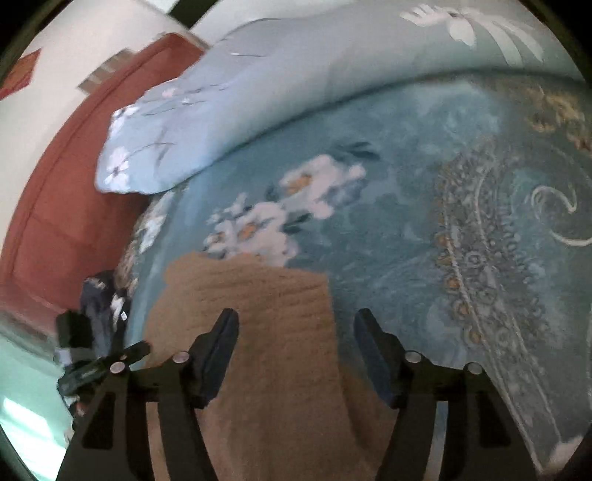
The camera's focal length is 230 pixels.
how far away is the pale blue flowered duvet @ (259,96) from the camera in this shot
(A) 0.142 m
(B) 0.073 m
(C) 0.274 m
C
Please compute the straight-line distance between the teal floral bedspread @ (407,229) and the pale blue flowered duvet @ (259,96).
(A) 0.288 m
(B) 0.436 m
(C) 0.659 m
A
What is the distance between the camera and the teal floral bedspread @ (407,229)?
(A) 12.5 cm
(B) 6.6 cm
A
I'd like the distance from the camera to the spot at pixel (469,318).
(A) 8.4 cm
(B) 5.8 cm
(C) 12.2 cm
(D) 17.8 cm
A
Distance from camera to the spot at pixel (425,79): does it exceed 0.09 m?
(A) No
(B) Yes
B
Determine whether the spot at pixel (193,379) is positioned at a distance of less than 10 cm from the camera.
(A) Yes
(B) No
A
